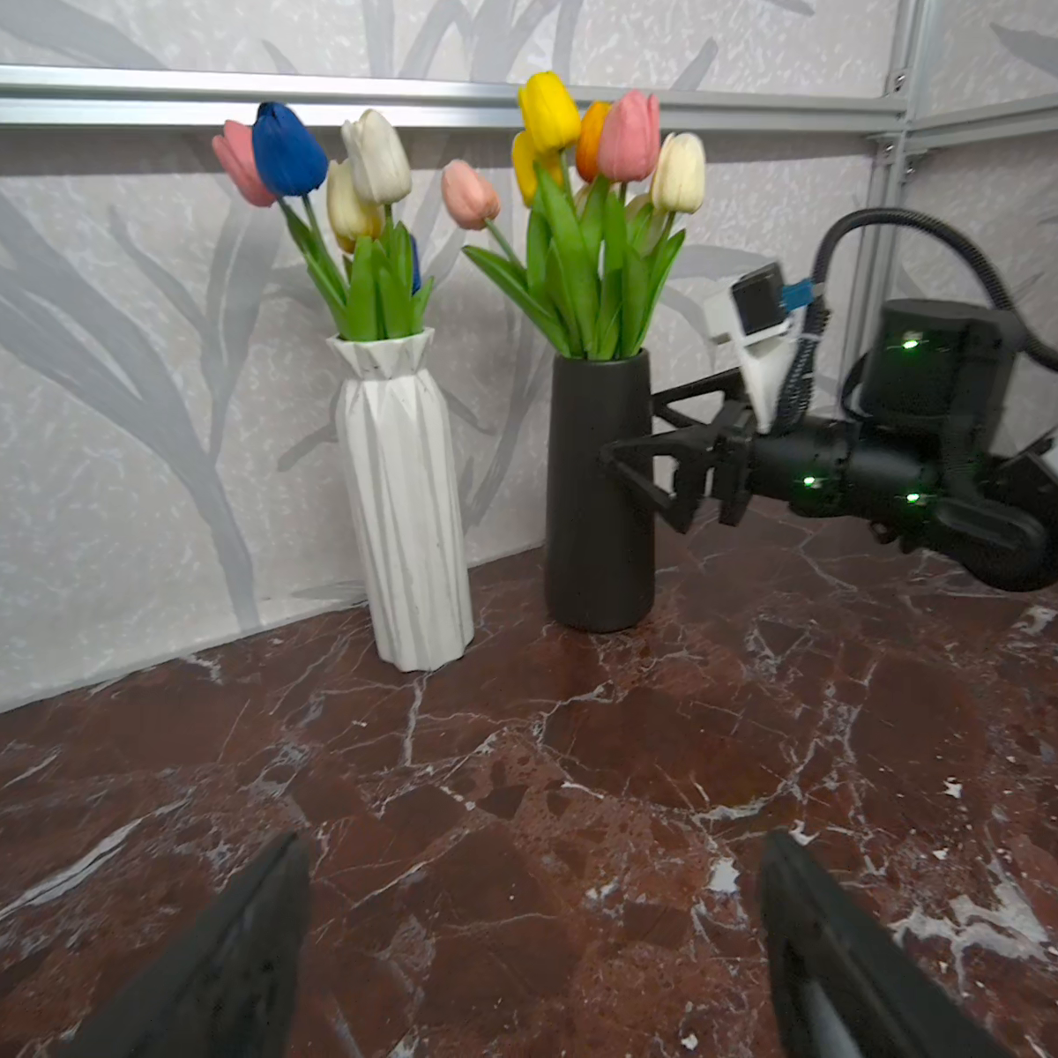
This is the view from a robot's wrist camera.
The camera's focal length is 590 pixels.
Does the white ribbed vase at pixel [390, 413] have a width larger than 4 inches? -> No
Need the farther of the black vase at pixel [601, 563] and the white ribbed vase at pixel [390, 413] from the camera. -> The black vase sits farther back.
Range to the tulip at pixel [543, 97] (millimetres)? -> 361 millimetres or so.
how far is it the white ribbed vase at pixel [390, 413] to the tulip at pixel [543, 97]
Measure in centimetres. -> Roughly 20.4 centimetres.
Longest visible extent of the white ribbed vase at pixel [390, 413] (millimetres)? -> It measures roughly 236 millimetres.
